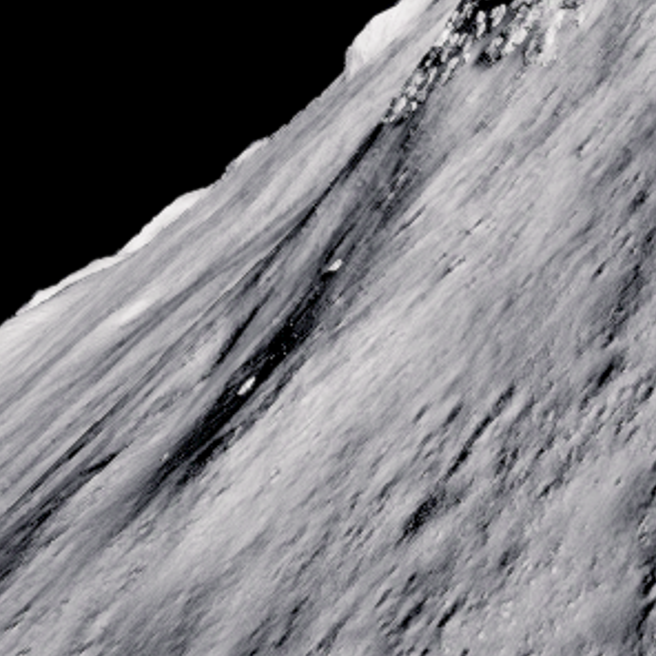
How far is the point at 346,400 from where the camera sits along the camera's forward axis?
17.1m

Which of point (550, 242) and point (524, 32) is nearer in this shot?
point (550, 242)

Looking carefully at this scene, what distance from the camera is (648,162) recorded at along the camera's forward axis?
43.9ft

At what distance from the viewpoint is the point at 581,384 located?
1084cm

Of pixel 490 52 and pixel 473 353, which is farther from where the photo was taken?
pixel 490 52

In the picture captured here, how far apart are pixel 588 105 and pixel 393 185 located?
10.9 metres

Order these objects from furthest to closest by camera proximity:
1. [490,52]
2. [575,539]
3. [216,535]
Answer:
[490,52]
[216,535]
[575,539]

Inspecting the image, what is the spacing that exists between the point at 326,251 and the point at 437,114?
24.9ft

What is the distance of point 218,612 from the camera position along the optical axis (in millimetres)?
15005

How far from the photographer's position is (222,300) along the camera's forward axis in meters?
58.6

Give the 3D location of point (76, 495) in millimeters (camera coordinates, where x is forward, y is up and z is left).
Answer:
(30830, -6333, 9581)

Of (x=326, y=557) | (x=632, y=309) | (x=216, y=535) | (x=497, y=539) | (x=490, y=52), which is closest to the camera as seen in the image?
(x=497, y=539)

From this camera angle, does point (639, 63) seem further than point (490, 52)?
No

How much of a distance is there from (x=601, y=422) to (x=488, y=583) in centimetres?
271

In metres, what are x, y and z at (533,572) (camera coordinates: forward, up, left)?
(9.17, -3.08, -2.68)

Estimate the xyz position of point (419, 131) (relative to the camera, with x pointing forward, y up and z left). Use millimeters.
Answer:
(29122, 8423, -4013)

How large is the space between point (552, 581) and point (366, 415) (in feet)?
24.3

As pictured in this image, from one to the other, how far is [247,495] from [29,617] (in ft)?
31.9

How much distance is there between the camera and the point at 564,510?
9.45 metres

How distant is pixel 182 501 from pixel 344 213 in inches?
665

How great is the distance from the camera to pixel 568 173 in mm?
15898

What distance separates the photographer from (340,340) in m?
19.8

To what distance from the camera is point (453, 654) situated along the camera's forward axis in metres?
9.37
